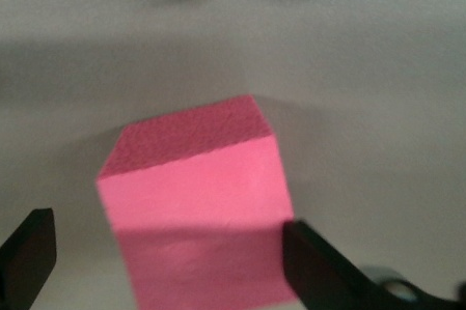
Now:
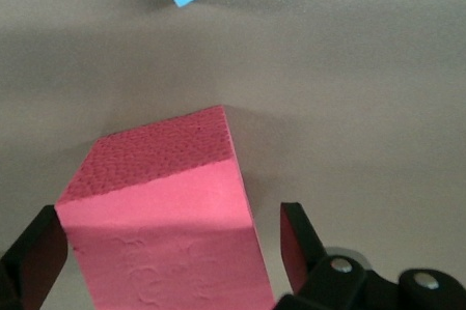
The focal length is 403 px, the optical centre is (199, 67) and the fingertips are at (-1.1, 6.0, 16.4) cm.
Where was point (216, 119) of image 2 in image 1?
[247, 106]
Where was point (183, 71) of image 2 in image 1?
[211, 59]
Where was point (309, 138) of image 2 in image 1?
[335, 129]
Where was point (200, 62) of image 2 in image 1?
[229, 51]
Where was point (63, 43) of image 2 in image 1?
[96, 29]
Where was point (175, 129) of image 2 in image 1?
[207, 114]
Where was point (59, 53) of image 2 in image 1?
[92, 39]
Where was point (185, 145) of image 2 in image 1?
[220, 127]
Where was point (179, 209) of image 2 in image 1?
[219, 185]
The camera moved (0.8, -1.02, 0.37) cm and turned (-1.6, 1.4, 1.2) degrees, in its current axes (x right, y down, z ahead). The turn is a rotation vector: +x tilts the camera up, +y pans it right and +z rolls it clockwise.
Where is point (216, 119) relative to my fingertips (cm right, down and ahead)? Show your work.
In image 1: (247, 106)
Lens distortion: small
With the camera's turn undone = (247, 106) rotated by (1.6, -1.4, -1.2) degrees = (238, 94)
Disparity in y = 94 - 119 = -25 px
Pixels from centre = 94 - 67 = 27 px
Depth = (focal length * move down - pixels from centre * move ahead) / disparity = (403 * (-1.02) - 27 * 0.37) / (-25) = (-411.06 - 9.99) / (-25) = -421.05 / (-25) = 16.8 cm
Right of the camera = (x - centre x) * depth / focal length = (216 - 199) * 16.8 / 403 = 0.7 cm
Down from the camera = (y - centre y) * depth / focal length = (119 - 67) * 16.8 / 403 = 2.2 cm
From the fingertips = (right, down, depth) - fingertips = (0.7, 2.2, 16.8) - (-1.1, 6.0, 16.4) = (1.8, -3.8, 0.4) cm
If I closed now, would that point be between the fingertips? no
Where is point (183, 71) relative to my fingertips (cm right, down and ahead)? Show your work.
In image 1: (211, 59)
Lens distortion: small
With the camera's turn undone = (211, 59) rotated by (1.6, -1.4, -1.2) degrees = (201, 48)
Disparity in y = 48 - 71 = -23 px
Pixels from centre = 48 - 67 = -19 px
Depth = (focal length * move down - pixels from centre * move ahead) / disparity = (403 * (-1.02) - (-19) * 0.37) / (-23) = (-411.06 - (-7.03)) / (-23) = -404.03 / (-23) = 17.6 cm
Right of the camera = (x - centre x) * depth / focal length = (183 - 199) * 17.6 / 403 = -0.7 cm
Down from the camera = (y - centre y) * depth / focal length = (71 - 67) * 17.6 / 403 = 0.2 cm
From the fingertips = (right, down, depth) - fingertips = (-0.7, 0.2, 17.6) - (-1.1, 6.0, 16.4) = (0.4, -5.8, 1.2) cm
If I closed now, would that point be between the fingertips? no
